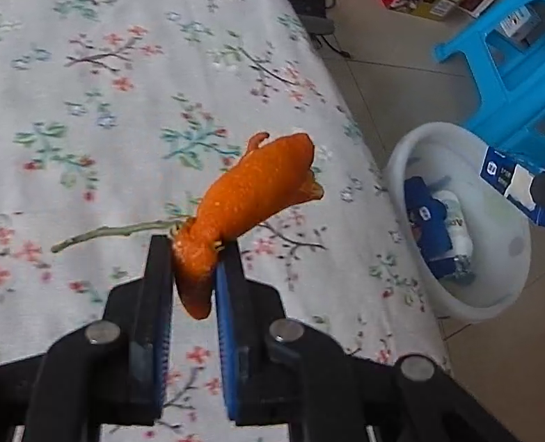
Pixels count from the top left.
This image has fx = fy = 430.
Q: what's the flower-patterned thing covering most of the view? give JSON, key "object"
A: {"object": "cloth"}
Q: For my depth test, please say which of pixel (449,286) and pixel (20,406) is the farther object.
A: Pixel (449,286), I'd say.
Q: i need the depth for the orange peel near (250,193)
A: That's 11.5 centimetres.
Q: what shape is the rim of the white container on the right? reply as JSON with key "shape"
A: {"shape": "round"}
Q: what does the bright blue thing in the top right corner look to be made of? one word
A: plastic
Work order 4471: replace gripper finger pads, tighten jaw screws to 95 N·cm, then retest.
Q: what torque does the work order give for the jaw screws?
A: The jaw screws go to 95 N·cm.
